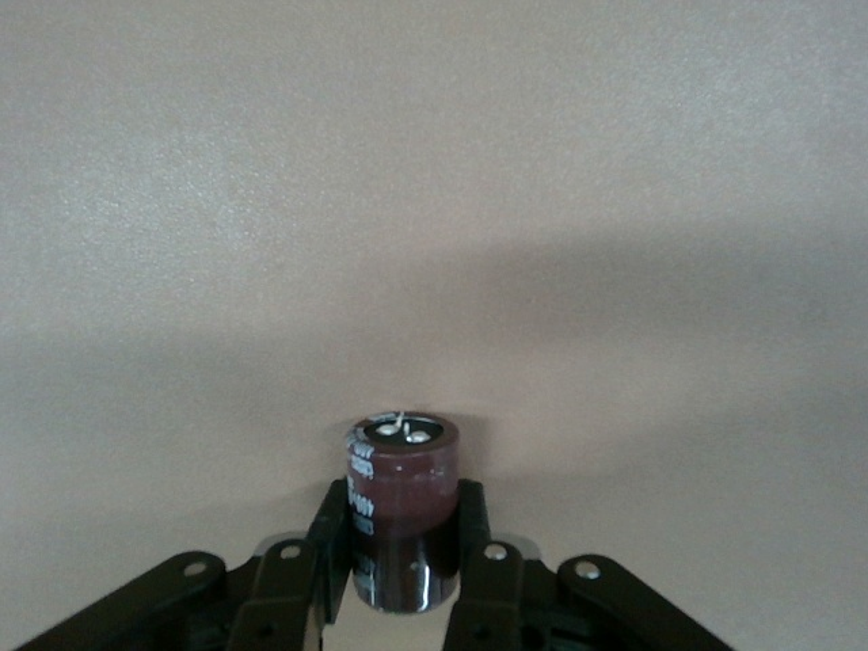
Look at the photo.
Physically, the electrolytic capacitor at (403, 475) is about 0.052 m in length.
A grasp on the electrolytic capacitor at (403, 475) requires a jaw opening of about 0.027 m.
